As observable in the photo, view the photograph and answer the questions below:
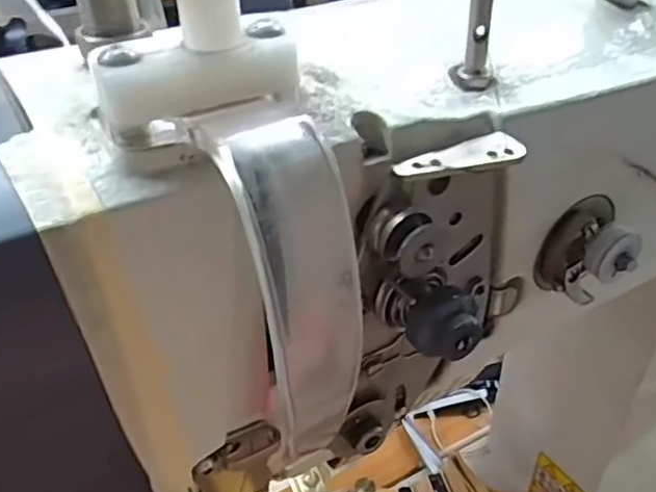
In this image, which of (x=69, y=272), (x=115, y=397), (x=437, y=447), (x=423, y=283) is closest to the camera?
(x=69, y=272)

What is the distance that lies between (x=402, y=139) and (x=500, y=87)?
1.78 inches

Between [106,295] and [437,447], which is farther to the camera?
[437,447]

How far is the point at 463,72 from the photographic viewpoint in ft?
0.687

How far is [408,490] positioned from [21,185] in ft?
1.491

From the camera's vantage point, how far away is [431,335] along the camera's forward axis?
0.190 meters

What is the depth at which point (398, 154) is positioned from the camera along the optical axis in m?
0.188

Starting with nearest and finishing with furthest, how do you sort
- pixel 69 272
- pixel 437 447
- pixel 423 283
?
pixel 69 272
pixel 423 283
pixel 437 447

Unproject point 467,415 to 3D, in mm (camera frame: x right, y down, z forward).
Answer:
(132, 162, 611)

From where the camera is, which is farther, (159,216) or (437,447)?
(437,447)

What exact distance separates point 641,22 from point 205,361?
20.0 cm

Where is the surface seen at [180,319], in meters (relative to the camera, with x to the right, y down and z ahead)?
(-0.039, 0.020, 0.175)

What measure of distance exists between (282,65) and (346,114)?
27 mm

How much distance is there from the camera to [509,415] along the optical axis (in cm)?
52.9

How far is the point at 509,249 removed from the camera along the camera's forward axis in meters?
0.227

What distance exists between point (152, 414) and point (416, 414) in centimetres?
45.6

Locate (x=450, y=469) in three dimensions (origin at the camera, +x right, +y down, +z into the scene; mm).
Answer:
(99, 181, 516)

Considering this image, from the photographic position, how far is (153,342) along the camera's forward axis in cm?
17.4

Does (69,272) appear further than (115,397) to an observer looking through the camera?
No

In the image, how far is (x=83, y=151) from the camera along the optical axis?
163mm

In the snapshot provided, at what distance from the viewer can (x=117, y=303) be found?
0.162 metres

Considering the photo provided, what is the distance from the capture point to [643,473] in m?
0.515
